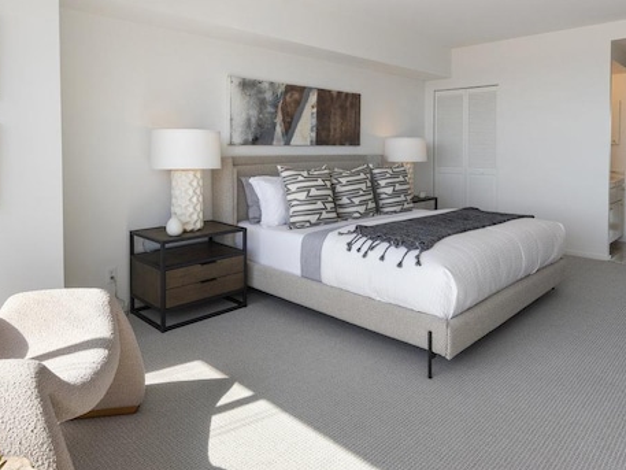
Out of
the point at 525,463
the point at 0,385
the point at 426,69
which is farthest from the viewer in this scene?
the point at 426,69

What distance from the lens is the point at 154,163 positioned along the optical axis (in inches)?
150

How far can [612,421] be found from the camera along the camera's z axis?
2.35m

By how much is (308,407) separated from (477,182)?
478 cm

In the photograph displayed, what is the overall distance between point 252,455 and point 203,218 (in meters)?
2.36

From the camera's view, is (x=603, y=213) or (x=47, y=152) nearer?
(x=47, y=152)

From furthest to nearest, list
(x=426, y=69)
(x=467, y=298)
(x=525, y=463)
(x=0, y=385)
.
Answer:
(x=426, y=69) > (x=467, y=298) > (x=525, y=463) > (x=0, y=385)

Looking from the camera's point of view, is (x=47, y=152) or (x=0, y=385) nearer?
(x=0, y=385)

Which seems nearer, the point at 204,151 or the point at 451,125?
the point at 204,151

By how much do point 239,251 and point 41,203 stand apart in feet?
4.83

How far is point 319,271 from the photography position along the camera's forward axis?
11.5ft

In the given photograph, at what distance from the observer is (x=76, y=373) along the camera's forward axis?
183 centimetres

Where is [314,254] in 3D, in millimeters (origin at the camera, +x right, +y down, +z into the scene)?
(10, 131, 3560)

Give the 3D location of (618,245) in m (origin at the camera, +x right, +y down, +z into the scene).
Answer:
(3.88, 0.14, 6.48)

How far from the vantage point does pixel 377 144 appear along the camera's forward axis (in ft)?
20.1

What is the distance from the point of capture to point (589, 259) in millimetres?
5624

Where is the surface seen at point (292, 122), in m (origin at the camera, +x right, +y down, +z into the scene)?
(-0.20, -1.11, 5.02)

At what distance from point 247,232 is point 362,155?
212cm

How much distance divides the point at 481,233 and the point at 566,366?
97 cm

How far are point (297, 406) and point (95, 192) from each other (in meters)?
2.27

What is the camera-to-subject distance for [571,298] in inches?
167

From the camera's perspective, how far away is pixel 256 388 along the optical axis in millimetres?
2702

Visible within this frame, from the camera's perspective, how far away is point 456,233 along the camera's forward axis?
3.39 m
